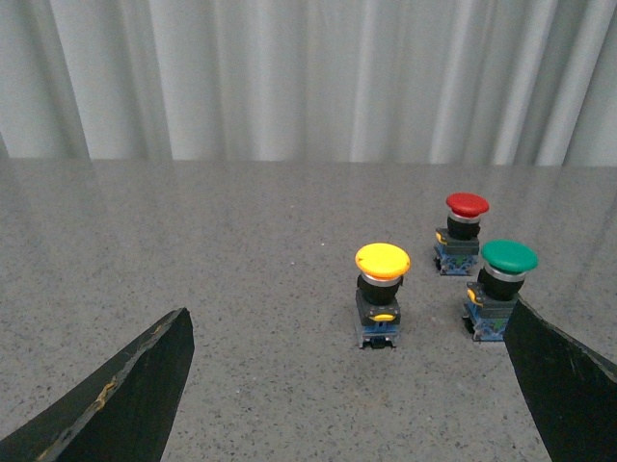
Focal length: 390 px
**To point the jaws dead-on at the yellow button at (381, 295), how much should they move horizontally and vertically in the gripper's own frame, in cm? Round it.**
It's 4 centimeters right and 11 centimeters down in the gripper's frame.

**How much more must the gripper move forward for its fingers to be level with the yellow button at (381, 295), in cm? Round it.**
Around 14 centimeters forward.

